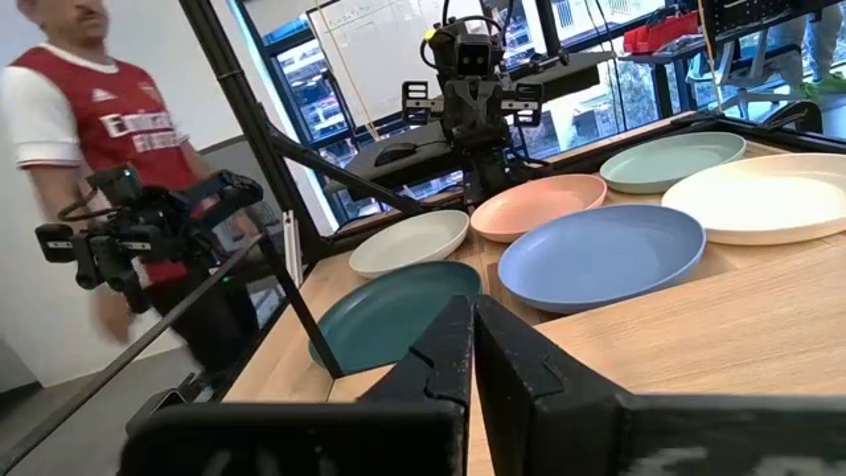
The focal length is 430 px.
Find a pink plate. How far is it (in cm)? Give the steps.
Pixel: (559, 196)
Edges: (475, 230), (600, 178)
Span in the image = sqrt((600 - 475)^2 + (230 - 178)^2) = 135 px
Real span ≈ 19.6 cm
Depth = focal length * real span / span in the image = 430 * 19.6 / 135 = 62.4 cm
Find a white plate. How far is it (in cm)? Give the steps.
Pixel: (424, 238)
Edges: (351, 259), (468, 226)
Span in the image = sqrt((468 - 351)^2 + (259 - 226)^2) = 122 px
Real span ≈ 19.3 cm
Depth = focal length * real span / span in the image = 430 * 19.3 / 122 = 68.0 cm
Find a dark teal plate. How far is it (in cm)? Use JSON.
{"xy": [374, 323], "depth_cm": 50.1}
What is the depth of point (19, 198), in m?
2.486
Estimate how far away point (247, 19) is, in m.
3.316
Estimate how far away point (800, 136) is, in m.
0.539
